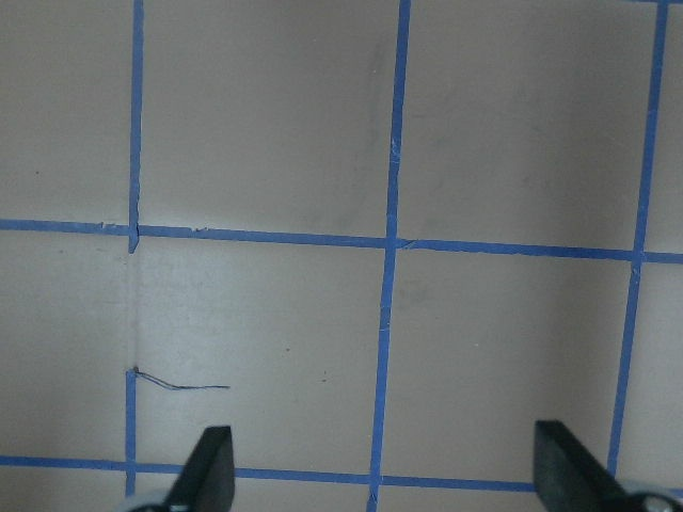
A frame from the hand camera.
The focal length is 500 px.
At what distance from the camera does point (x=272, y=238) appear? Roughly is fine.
19 inches
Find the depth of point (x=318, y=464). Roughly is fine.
20 inches
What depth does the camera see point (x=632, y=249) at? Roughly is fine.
19 inches
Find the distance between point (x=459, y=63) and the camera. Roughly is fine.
18 inches
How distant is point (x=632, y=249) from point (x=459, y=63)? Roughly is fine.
10 inches
